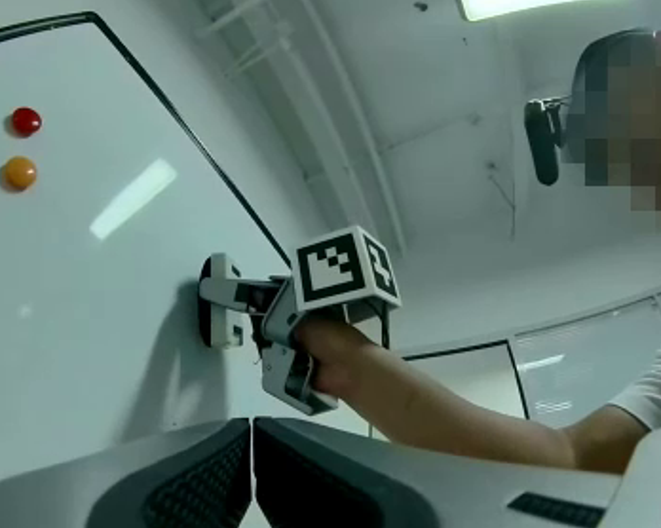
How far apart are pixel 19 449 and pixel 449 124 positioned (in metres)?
2.741

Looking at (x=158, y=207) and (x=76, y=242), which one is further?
(x=158, y=207)

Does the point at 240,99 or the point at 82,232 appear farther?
the point at 240,99

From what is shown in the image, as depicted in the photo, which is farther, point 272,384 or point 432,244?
point 432,244

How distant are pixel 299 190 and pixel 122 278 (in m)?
2.054

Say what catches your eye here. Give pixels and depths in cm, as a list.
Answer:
- eraser (215, 301): 28.2 cm

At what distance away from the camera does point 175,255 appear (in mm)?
311

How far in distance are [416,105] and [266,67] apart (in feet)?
3.752

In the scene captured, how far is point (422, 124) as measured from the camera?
2242mm

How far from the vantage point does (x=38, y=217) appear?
0.160 meters

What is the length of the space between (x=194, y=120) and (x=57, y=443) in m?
1.230

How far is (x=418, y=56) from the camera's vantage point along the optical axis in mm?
1882

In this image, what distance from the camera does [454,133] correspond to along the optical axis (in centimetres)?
230.1

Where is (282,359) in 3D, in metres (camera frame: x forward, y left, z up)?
(0.250, 0.041, -0.087)

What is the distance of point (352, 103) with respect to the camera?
190.3cm

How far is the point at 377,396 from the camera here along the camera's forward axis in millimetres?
233

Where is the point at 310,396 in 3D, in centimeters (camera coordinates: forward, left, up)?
(24.7, 1.4, -11.9)

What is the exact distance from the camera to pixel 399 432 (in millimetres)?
224
